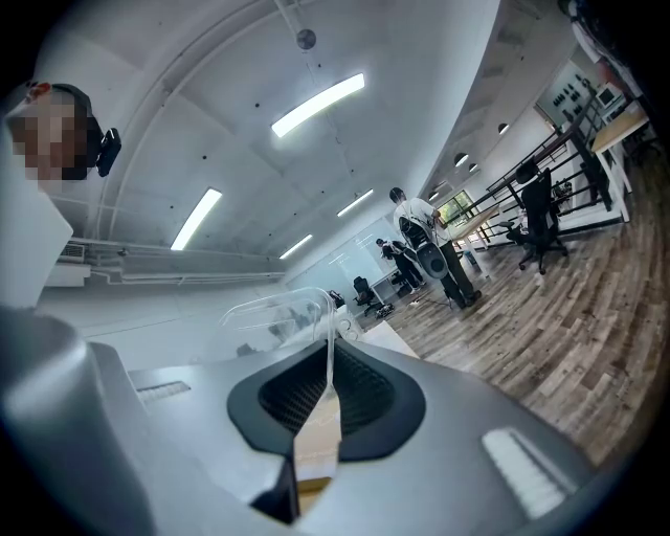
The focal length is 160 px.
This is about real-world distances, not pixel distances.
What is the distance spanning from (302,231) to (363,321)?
3.80 m

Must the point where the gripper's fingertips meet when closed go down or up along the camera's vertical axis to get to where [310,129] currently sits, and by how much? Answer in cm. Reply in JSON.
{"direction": "up", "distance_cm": 252.9}

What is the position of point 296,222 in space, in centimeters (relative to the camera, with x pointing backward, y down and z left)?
(-516.6, -135.0, 120.6)

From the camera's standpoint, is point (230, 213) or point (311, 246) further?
point (311, 246)

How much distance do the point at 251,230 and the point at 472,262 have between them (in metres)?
5.45

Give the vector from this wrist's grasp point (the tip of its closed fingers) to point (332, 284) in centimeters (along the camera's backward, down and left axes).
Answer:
(-531.1, 69.8, 0.2)

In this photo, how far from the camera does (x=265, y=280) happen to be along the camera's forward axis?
18.130ft

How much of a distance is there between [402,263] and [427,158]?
8.640 feet

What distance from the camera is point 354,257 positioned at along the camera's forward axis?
5295 millimetres

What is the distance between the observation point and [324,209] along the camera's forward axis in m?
5.35

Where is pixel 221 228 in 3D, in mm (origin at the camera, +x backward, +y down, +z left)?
(-3331, -818, 2690)

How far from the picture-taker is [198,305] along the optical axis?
282.8cm

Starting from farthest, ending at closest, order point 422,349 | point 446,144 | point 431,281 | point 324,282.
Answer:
point 324,282, point 431,281, point 446,144, point 422,349

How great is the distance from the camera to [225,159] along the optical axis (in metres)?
2.01

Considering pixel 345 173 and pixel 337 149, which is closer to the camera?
pixel 337 149

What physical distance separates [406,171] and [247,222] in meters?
4.67

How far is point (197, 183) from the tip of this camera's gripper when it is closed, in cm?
325.2

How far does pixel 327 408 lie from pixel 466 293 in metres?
2.16

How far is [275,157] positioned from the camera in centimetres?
261.2

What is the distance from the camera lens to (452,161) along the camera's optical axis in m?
4.00

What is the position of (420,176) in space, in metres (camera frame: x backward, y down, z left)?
(-3.607, -2.303, -2.343)

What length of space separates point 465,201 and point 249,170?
7258 mm

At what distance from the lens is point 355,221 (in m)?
5.37

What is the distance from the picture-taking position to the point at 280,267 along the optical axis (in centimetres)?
611.9

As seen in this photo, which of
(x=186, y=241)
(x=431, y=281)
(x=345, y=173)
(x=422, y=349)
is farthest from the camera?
(x=345, y=173)

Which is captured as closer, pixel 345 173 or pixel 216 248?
pixel 216 248

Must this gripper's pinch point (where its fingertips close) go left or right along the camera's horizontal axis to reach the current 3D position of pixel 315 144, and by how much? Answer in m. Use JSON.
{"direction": "left", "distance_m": 0.345}
